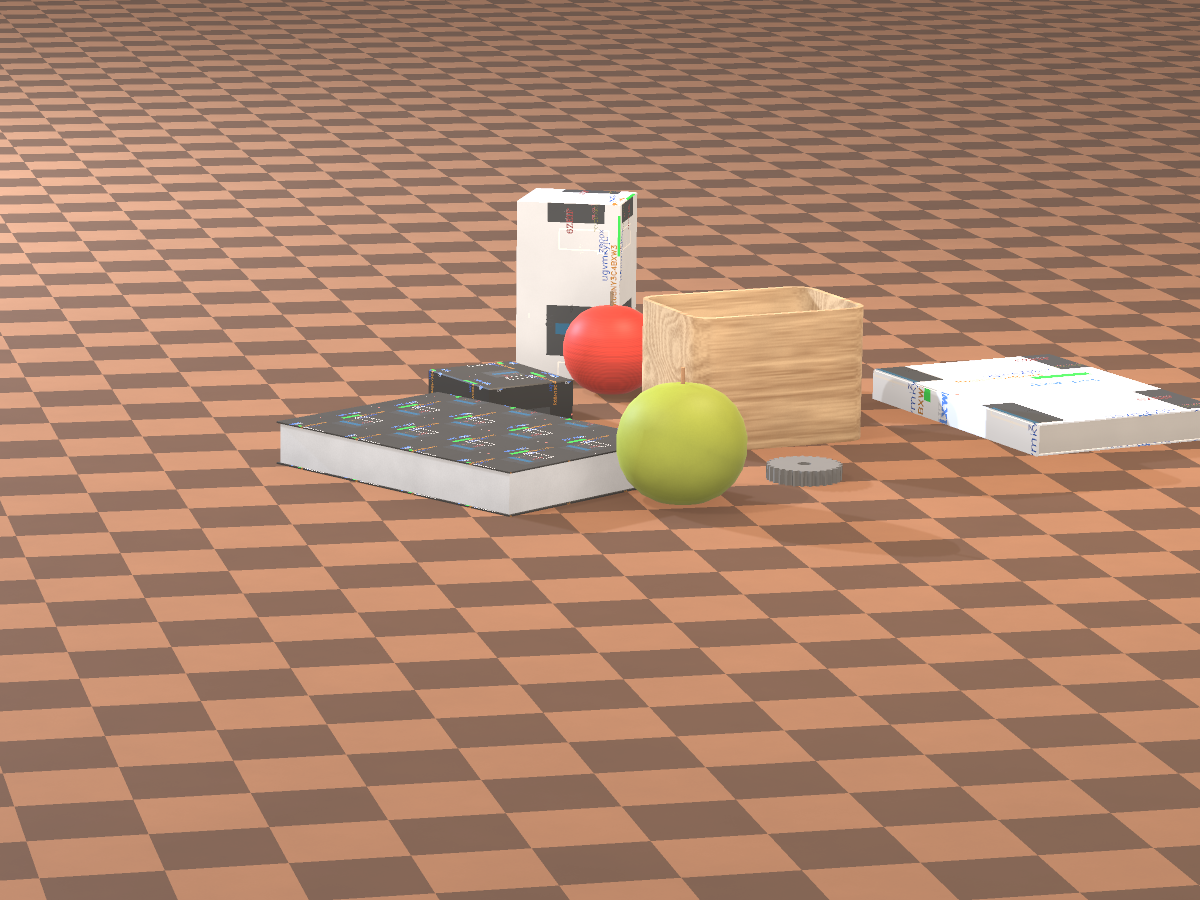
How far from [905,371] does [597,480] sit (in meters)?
0.38

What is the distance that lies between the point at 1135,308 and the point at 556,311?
0.56 meters

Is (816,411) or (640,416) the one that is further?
(816,411)

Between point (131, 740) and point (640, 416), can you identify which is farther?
point (640, 416)

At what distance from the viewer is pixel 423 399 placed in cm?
270.5

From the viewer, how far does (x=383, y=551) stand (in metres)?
2.40

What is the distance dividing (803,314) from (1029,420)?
16.3cm

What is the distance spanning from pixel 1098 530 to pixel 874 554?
0.15 meters

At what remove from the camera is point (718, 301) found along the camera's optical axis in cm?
276.6

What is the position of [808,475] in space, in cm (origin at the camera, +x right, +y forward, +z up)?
(13.1, 258.6, -1.6)

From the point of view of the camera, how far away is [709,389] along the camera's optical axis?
99.15 inches

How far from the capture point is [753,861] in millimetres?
1828

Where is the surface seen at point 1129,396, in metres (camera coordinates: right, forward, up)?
(0.356, 2.778, 0.036)

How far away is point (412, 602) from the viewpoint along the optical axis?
7.490 feet

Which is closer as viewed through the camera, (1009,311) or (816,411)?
(816,411)

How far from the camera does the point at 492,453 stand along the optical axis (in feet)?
8.34

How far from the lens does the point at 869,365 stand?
299.1 cm

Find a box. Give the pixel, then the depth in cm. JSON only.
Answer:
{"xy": [570, 265], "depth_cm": 290.6}

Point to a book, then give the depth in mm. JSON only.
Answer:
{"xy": [1041, 404], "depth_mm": 2747}
